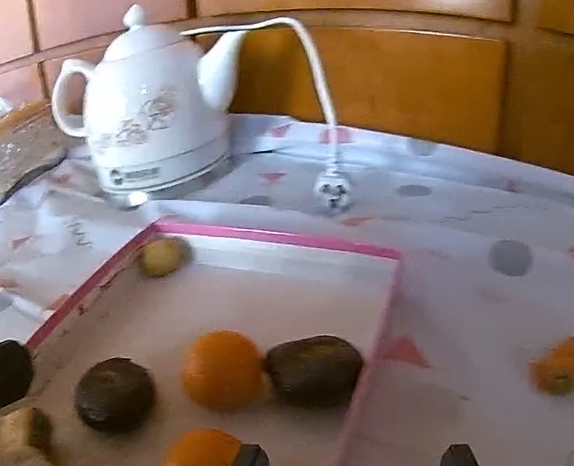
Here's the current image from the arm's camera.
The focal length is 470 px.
Of the spot at x=427, y=193 and the spot at x=367, y=464, the one farther from the camera is the spot at x=427, y=193.
The range from the camera to the spot at x=413, y=156 is 45 cm.
The distance of the spot at x=413, y=156 from the spot at x=436, y=159 is about 2 cm.
Along the camera's viewing axis, the spot at x=561, y=103 is 39 cm out.
In the real scene, the spot at x=561, y=103 and the spot at x=427, y=193 are separated by 16 cm, point to point.
